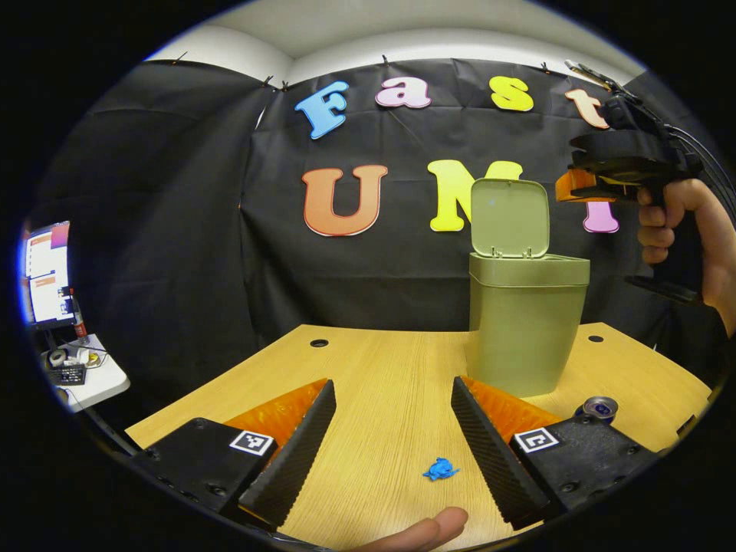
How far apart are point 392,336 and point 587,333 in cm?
61.5

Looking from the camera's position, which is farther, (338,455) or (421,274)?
(421,274)

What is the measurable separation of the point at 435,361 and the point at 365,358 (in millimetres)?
163

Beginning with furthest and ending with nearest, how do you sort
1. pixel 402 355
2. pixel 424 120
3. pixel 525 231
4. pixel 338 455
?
pixel 424 120 → pixel 402 355 → pixel 525 231 → pixel 338 455

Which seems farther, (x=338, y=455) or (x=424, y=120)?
(x=424, y=120)

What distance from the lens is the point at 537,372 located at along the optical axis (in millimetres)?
296

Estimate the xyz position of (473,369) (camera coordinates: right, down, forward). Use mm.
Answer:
(178, 183, 365)

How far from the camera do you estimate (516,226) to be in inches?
16.44

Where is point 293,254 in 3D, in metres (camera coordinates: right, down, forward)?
(-0.253, -0.084, 0.798)

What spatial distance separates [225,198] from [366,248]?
0.570 meters

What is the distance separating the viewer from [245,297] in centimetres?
83.6

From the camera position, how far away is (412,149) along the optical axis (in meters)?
0.726

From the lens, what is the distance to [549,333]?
282mm

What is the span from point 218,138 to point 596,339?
1.481 metres

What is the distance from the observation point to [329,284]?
2.608ft

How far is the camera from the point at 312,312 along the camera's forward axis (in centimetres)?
82.9

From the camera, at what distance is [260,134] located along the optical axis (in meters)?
0.797

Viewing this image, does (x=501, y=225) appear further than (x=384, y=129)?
No

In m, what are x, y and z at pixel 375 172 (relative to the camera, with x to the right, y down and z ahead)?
(0.017, -0.392, 0.749)

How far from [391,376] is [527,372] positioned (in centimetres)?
26.2

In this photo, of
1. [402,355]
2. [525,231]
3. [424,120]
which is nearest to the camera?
[525,231]

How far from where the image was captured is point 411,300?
754 millimetres

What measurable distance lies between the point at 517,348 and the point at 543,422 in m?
0.281
